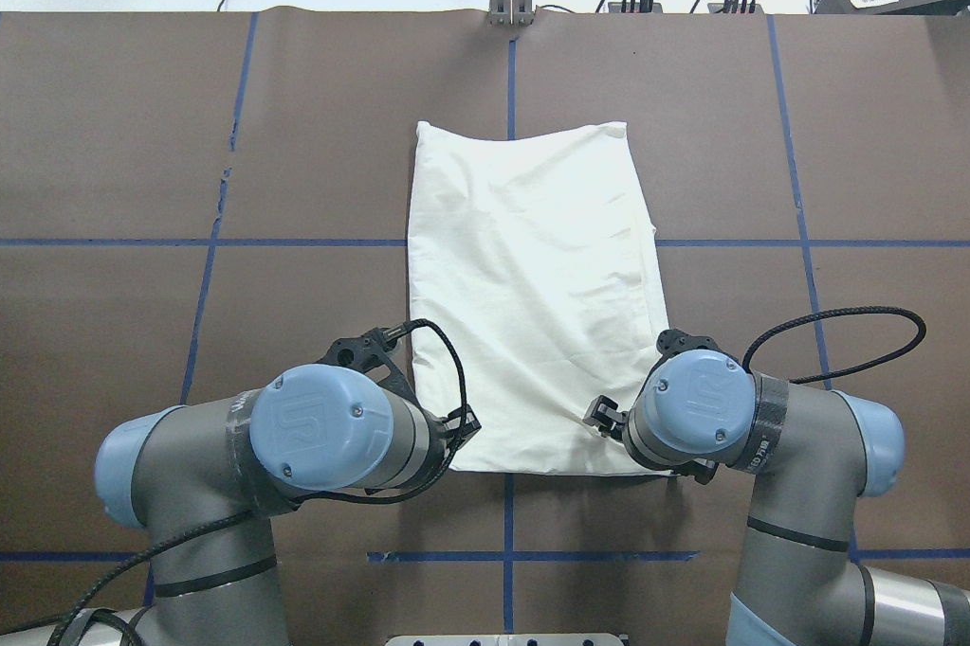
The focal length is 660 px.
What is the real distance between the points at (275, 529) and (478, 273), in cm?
39.5
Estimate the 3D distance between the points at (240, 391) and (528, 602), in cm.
43.2
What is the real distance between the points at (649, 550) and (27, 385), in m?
0.786
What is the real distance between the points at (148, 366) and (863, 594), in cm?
81.1
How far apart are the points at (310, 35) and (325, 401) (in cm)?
82.2
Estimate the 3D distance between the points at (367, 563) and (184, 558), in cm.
36.7
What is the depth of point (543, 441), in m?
0.774
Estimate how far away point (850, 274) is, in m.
0.890
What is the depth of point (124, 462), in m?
0.424
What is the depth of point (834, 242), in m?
0.901
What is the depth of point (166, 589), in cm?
41.4
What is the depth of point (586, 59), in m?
1.017
